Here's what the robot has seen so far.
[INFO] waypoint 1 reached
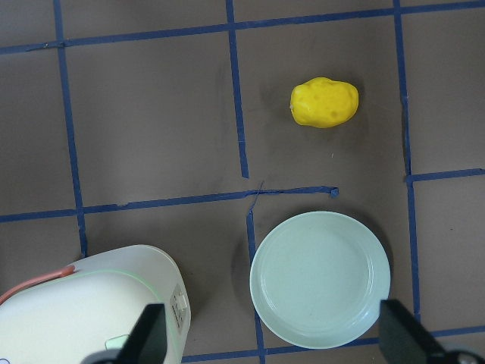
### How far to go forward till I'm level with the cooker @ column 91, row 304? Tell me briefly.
Around 171 millimeters to go.

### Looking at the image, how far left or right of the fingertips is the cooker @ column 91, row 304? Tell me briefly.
159 millimeters left, more or less.

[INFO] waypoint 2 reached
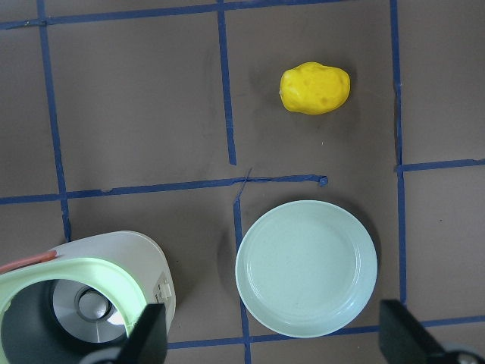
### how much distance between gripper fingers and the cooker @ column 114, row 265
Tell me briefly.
240 millimeters.

